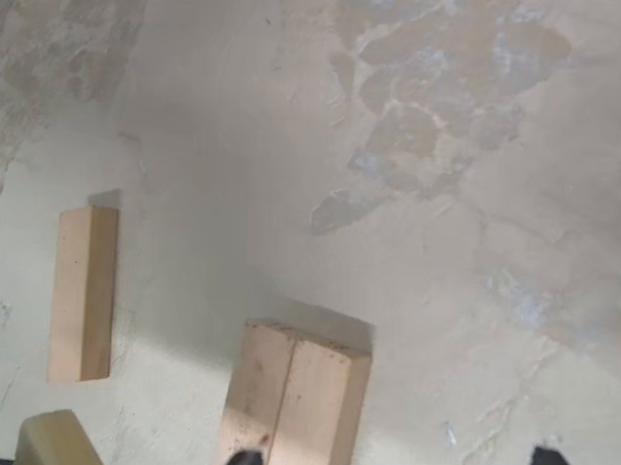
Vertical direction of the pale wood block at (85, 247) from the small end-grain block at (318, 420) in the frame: up
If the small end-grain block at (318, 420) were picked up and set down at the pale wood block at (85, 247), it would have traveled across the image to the left.
